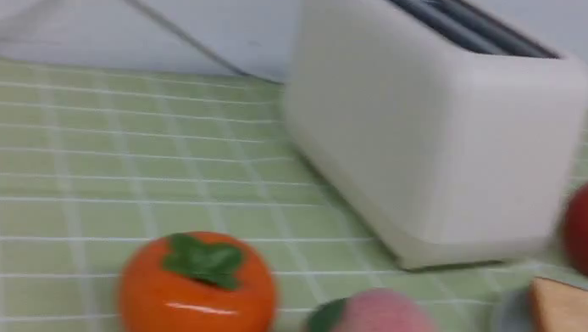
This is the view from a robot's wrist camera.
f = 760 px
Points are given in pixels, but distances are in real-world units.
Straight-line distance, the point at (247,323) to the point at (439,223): 0.172 metres.
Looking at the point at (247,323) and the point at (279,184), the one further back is the point at (279,184).
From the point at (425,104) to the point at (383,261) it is 0.123 metres.
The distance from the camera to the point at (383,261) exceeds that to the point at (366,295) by 0.163 metres.
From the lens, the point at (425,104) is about 0.479 metres away.
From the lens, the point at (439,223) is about 0.496 metres away.
